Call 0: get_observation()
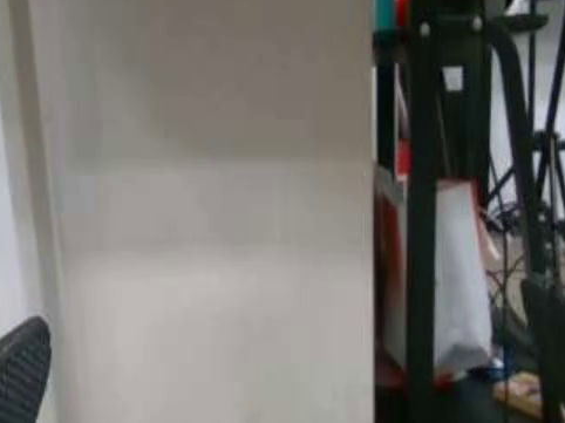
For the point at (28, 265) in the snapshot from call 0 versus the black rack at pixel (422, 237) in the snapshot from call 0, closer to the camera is the point at (28, 265) in the snapshot from call 0.
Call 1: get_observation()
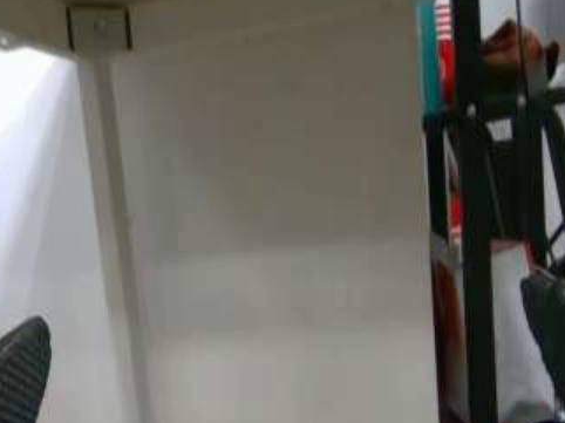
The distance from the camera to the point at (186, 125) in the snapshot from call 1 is 86 cm.
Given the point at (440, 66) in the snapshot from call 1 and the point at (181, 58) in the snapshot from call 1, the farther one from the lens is the point at (440, 66) in the snapshot from call 1.
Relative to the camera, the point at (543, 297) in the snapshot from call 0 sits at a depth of 12 cm.
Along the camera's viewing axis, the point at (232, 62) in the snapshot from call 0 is 75 cm out.
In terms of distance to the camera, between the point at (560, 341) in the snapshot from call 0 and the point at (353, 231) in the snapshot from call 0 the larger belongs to the point at (353, 231) in the snapshot from call 0.
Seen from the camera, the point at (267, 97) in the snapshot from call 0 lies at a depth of 76 cm.
